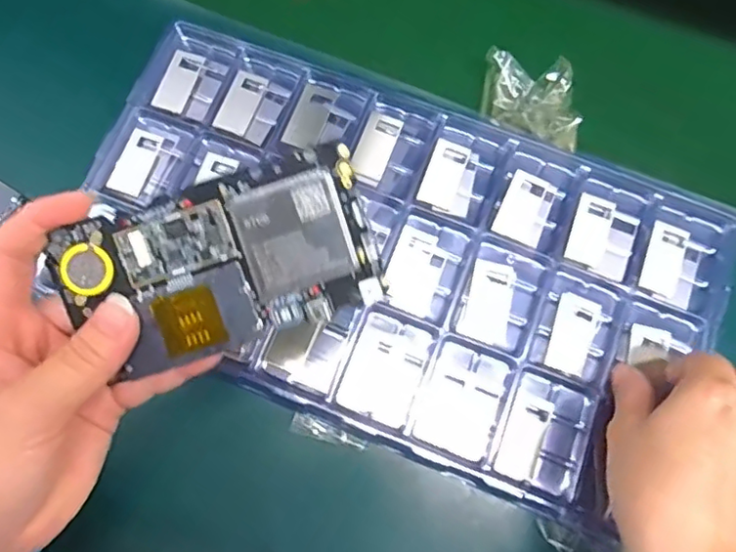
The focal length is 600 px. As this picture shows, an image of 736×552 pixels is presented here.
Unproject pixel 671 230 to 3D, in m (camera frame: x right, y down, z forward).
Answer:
(0.184, -0.029, 0.376)

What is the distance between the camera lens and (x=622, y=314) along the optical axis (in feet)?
1.178

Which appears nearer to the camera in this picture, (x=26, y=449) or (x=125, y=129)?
(x=26, y=449)

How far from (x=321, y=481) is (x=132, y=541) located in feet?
0.359

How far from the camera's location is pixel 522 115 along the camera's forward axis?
399 millimetres

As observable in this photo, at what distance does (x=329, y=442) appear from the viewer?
1.156ft

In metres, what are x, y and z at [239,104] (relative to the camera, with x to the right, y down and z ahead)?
(-0.085, -0.114, 0.390)

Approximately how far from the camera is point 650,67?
65.4cm

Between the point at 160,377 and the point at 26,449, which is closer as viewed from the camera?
the point at 26,449

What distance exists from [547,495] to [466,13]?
0.499 metres

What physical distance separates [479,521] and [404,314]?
0.124 m

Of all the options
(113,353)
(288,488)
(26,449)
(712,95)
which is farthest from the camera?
(712,95)

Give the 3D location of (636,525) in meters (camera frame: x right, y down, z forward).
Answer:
(0.114, 0.106, 0.269)

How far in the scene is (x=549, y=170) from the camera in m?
0.383

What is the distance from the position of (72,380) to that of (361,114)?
24.4 centimetres

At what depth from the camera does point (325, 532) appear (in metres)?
0.346

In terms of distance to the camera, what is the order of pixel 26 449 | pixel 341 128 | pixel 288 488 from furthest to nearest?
1. pixel 341 128
2. pixel 288 488
3. pixel 26 449

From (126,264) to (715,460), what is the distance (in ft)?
0.847

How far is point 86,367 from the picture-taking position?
215 millimetres

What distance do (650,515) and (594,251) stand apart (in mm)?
156

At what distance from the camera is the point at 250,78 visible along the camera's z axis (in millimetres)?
390

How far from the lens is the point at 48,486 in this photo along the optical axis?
0.711 ft

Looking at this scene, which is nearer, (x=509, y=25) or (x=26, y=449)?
(x=26, y=449)
